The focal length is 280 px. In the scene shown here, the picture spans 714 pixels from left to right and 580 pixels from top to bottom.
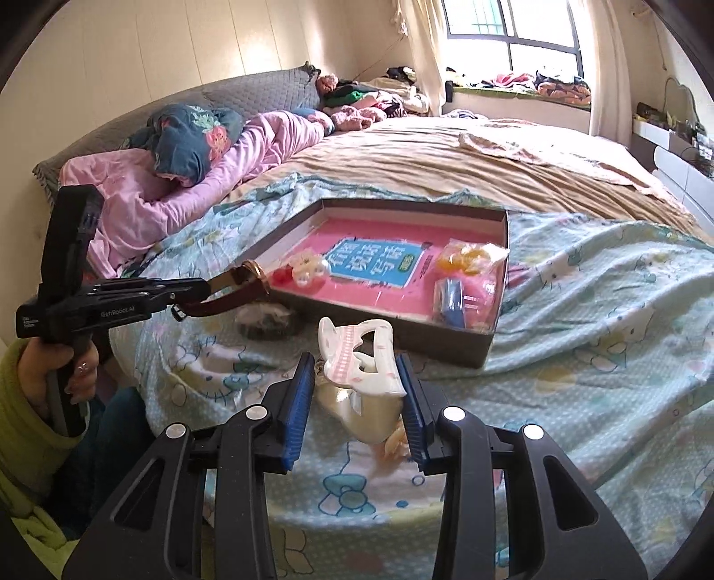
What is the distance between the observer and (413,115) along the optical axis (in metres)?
1.931

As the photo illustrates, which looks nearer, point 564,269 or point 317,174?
point 564,269

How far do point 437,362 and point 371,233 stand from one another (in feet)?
0.789

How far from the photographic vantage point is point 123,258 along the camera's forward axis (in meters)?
0.473

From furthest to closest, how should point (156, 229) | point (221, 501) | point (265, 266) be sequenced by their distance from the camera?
point (156, 229)
point (265, 266)
point (221, 501)

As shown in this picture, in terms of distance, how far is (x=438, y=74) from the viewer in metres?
1.807

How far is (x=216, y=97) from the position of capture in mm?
1209

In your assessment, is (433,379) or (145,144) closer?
(433,379)

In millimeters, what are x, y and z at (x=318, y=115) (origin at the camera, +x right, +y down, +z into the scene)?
(-193, -975, 1259)

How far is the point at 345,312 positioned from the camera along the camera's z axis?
227mm

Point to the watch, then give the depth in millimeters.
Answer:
(241, 276), 208 millimeters

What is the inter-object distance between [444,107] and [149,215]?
2773mm

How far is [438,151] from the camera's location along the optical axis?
736 millimetres

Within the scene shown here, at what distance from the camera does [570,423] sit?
0.131 metres

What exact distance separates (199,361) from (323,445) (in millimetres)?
167

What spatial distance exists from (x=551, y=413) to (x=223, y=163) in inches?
37.08

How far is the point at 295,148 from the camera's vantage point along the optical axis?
3.474 feet

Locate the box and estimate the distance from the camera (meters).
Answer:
(417, 336), 0.202 meters

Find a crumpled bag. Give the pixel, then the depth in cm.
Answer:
[268,321], 25.6 cm

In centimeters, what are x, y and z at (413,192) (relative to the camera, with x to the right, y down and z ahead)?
(11.6, -19.8, 50.3)
